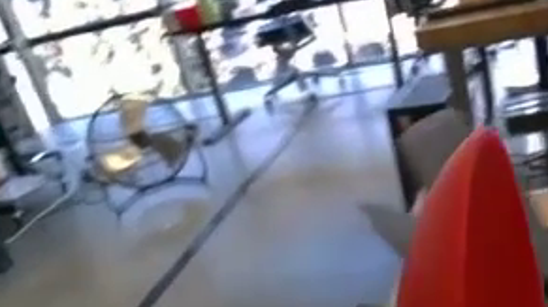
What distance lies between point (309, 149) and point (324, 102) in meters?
0.979

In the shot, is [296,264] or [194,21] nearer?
[296,264]

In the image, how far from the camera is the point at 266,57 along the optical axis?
451.6 cm

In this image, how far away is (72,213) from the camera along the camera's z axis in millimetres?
3789

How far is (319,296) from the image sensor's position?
209.8cm

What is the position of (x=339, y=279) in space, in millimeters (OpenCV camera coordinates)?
(241, 456, 2171)

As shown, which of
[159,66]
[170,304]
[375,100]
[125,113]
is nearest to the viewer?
[170,304]

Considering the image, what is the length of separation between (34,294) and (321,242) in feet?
4.320

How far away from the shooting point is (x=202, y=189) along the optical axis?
355.1cm

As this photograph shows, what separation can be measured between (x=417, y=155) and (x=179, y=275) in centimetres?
240.0

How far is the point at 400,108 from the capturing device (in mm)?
2249

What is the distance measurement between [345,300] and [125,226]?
1658 mm

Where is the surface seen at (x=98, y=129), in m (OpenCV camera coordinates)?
(-1.021, -0.132, 3.875)

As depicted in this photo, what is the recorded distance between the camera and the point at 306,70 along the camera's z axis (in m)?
4.473

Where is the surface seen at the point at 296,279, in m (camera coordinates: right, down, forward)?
(0.088, 0.473, 2.268)

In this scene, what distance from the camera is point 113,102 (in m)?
3.936

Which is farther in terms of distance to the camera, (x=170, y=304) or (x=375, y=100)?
(x=375, y=100)

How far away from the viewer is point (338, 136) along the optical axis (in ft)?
12.351

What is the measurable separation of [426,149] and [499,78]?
2875 millimetres

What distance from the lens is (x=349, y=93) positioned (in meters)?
4.661

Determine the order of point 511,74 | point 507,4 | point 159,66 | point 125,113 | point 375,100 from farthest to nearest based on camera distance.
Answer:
point 159,66
point 375,100
point 125,113
point 511,74
point 507,4

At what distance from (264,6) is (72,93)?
1671 millimetres

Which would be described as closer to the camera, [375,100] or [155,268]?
[155,268]
